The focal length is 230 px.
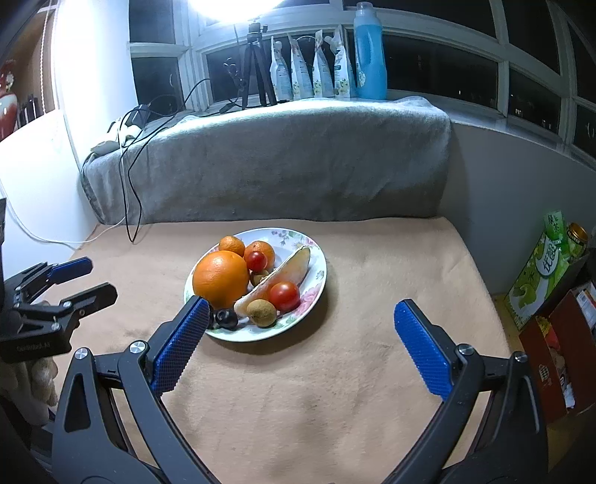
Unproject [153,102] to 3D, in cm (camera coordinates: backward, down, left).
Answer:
(-73.8, -59.0, 65.0)

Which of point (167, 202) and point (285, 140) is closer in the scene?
point (285, 140)

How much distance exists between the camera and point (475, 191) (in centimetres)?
31.5

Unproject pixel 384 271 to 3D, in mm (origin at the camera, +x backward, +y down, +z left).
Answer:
(-278, 46, -108)

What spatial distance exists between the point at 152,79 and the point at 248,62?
67.9cm

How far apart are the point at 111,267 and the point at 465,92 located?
149.4 centimetres

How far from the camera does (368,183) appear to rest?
0.332 m

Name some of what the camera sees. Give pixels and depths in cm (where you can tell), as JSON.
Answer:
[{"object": "green drink carton", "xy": [540, 276]}, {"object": "fruit plate", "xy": [317, 261], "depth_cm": 27.1}]

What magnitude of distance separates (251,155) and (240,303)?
0.740 feet

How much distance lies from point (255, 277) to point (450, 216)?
0.349 meters

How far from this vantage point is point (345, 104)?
0.942 feet

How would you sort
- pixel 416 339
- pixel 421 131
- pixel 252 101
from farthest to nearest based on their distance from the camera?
pixel 252 101, pixel 421 131, pixel 416 339

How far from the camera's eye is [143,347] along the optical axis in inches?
2.51

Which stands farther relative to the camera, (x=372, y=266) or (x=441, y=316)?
(x=372, y=266)

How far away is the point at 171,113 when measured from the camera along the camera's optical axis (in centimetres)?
87.2

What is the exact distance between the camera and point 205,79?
843mm

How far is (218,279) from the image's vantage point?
22.8cm

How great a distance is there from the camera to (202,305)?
0.339 feet
